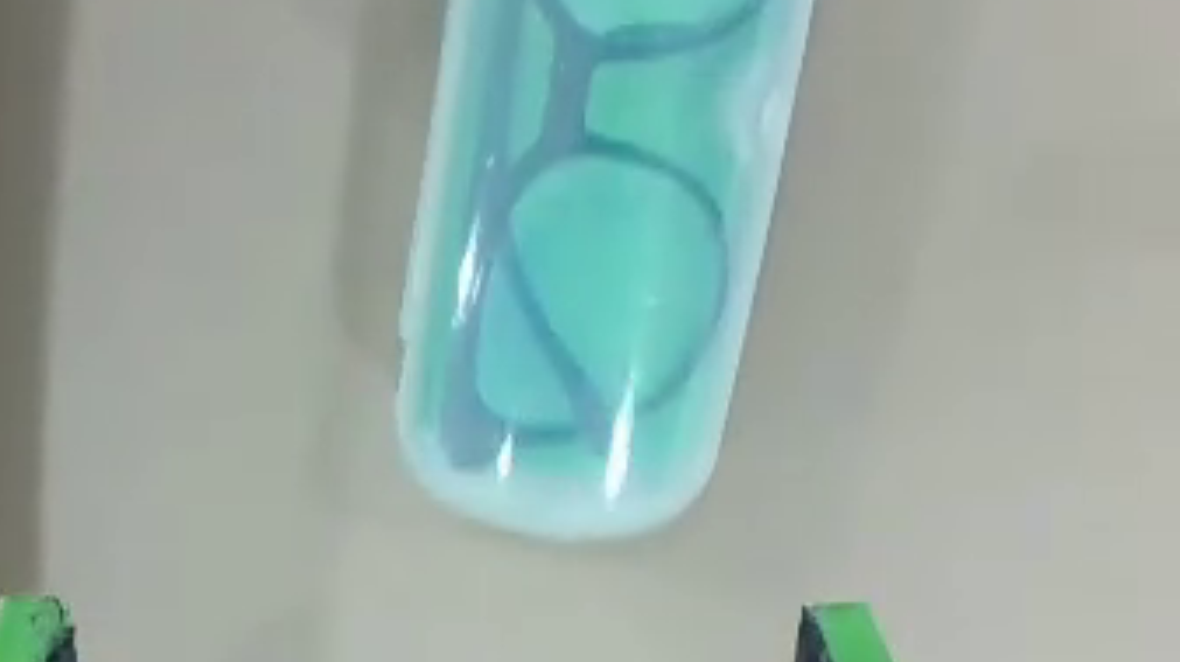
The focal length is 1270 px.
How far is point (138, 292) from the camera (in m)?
0.245
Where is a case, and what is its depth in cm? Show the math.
Location: (625, 68)
Endpoints: (444, 50), (793, 105)
Span in pixels = √((793 − 444)² + (105 − 50)²) = 353 px
True span ≈ 6.2 cm
Depth = focal length × true span / span in pixels = 1270 × 6.2 / 353 = 22.3 cm
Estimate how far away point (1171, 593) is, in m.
0.263
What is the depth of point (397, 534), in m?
0.261
